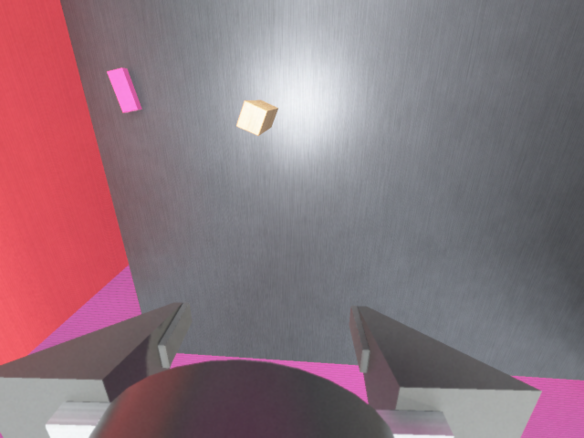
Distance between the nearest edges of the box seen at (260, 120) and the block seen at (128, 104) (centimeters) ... 15.7 cm
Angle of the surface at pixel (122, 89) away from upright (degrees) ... 90°
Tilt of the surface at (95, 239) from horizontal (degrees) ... 90°
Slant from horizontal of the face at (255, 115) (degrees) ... 0°
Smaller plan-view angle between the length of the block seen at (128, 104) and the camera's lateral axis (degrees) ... 79°
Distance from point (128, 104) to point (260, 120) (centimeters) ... 21.3 cm
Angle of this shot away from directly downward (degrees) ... 23°
